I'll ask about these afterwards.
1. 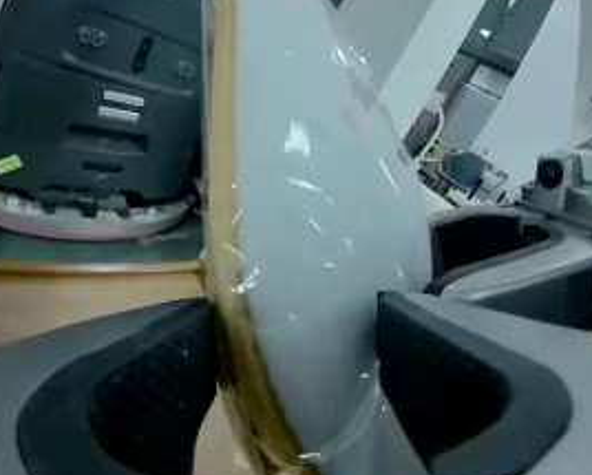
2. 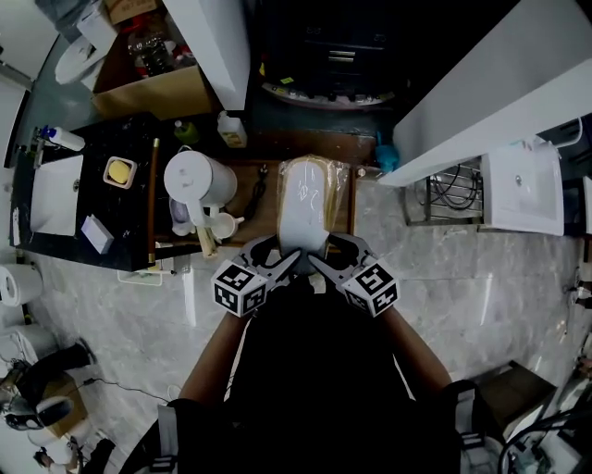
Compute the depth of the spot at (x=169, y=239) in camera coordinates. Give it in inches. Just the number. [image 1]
40.8

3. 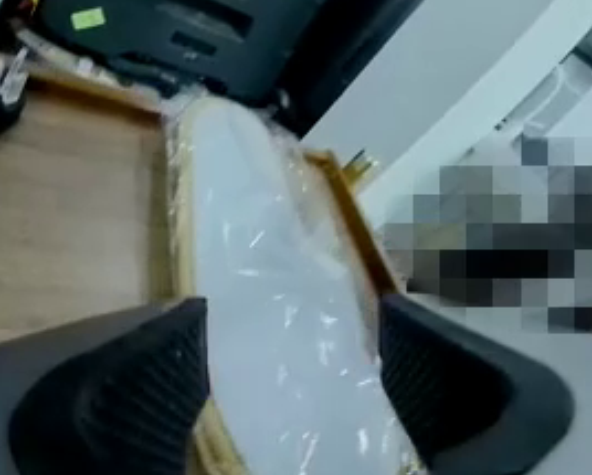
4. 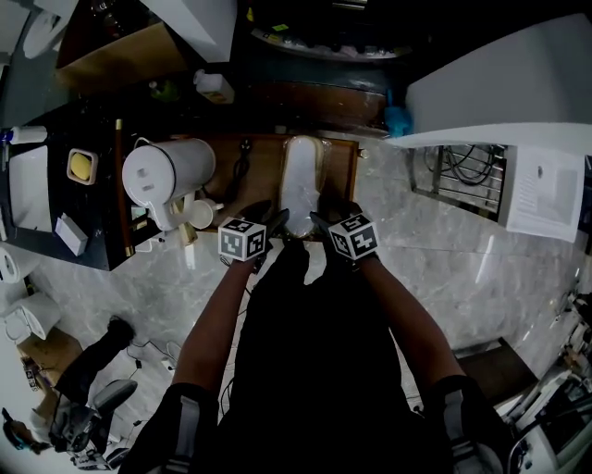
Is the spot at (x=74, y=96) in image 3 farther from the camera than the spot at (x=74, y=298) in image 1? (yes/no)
No.

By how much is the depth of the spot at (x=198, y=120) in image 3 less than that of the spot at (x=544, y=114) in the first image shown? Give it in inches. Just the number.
165.5

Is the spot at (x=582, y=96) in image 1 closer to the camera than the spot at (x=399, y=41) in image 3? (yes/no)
No.

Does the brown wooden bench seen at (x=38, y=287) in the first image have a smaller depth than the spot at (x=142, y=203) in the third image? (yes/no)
No.

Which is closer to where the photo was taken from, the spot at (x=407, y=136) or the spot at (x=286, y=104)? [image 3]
spot at (x=407, y=136)

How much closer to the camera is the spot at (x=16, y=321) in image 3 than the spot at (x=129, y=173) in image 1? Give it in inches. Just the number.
26.7

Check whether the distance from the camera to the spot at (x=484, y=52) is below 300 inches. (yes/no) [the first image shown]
Yes.

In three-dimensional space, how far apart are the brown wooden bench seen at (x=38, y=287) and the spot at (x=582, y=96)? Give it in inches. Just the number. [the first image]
243.7

